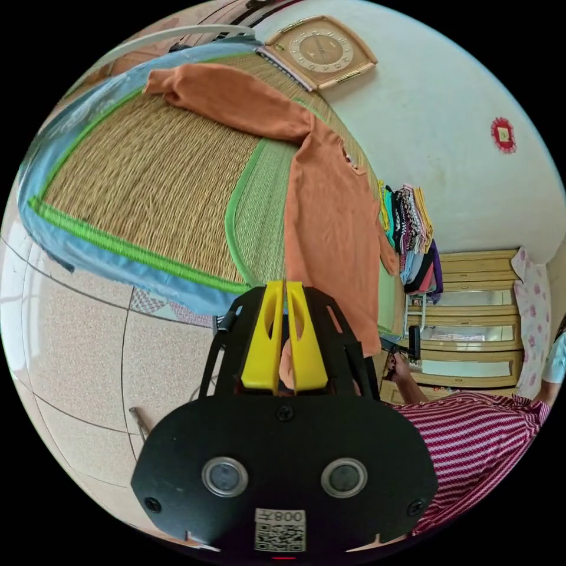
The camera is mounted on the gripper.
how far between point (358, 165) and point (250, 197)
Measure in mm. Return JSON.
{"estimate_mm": 794}
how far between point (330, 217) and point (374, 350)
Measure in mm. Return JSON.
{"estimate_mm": 487}
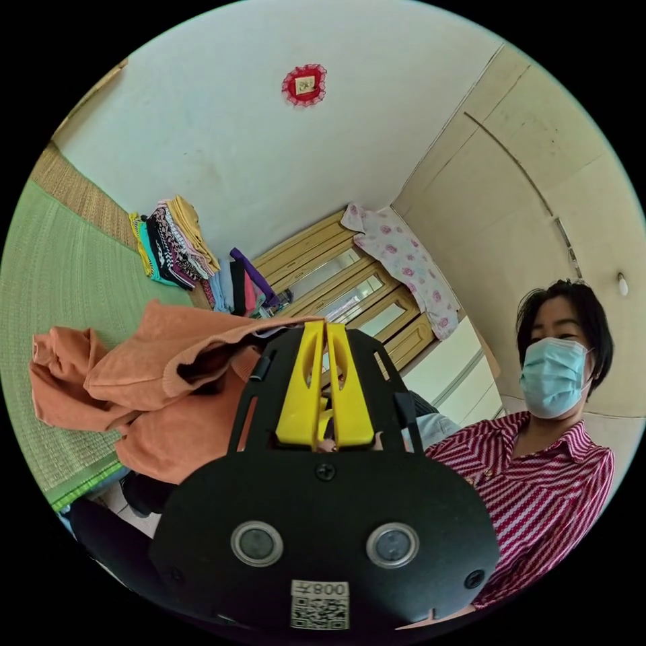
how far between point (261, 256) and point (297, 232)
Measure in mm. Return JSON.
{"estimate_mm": 550}
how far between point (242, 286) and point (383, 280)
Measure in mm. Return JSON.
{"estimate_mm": 1549}
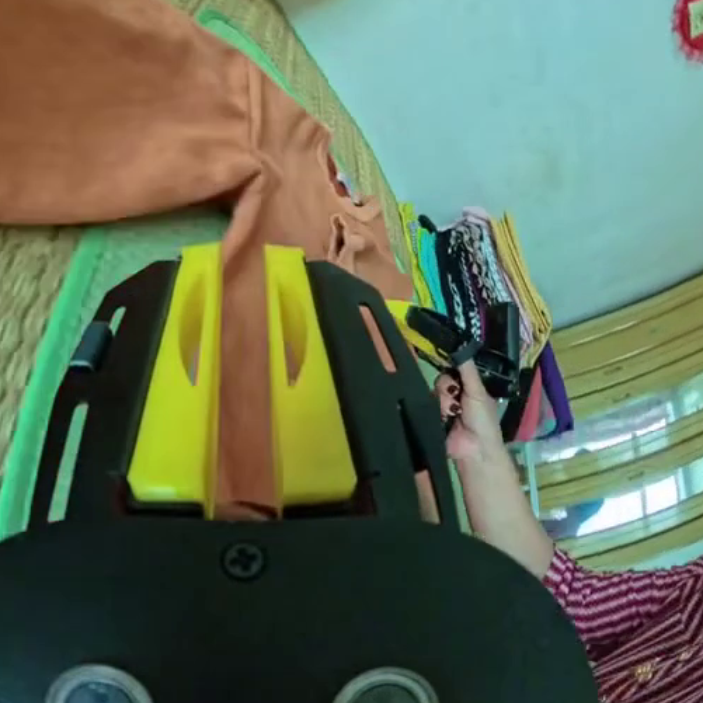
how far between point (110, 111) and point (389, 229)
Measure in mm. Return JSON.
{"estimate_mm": 921}
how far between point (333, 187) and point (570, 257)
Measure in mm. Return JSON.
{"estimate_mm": 1533}
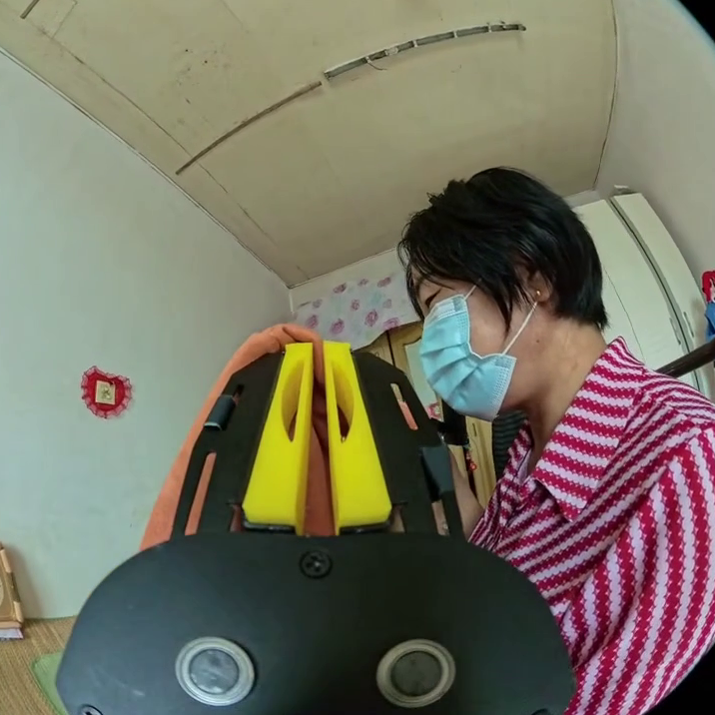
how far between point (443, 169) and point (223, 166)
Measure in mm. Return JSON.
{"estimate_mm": 2023}
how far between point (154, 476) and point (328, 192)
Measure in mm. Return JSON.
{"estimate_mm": 2724}
